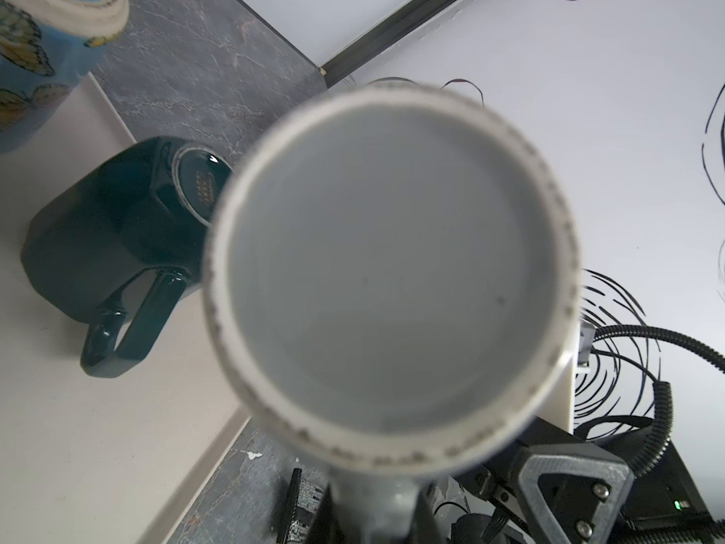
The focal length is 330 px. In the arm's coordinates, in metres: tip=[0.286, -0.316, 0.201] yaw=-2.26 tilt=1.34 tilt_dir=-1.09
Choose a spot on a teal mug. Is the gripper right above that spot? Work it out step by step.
Teal mug: pixel (111, 254)
Going straight down, the gripper lands at: (48, 523)
Error right in the picture ≈ -0.050 m, after correcting for the viewing angle (in raw pixels, the point is right of the landing spot)
Error up in the picture ≈ 0.103 m
Picture right, in the arm's axes = (cos(yaw), sin(yaw)) = (cos(-2.26), sin(-2.26)) = (-0.636, -0.772)
Picture up, in the arm's axes = (-sin(yaw), cos(yaw)) = (0.772, -0.636)
Move = error right × picture right + error up × picture up = -0.050 × (-0.636, -0.772) + 0.103 × (0.772, -0.636) = (0.111, -0.027) m
Target = tip + move = (0.286, -0.316) + (0.111, -0.027) = (0.397, -0.343) m
Length of the move = √(0.111² + (-0.027)²) = 0.114 m
Lined up (within 0.02 m)? 0.114 ≥ 0.02, so no
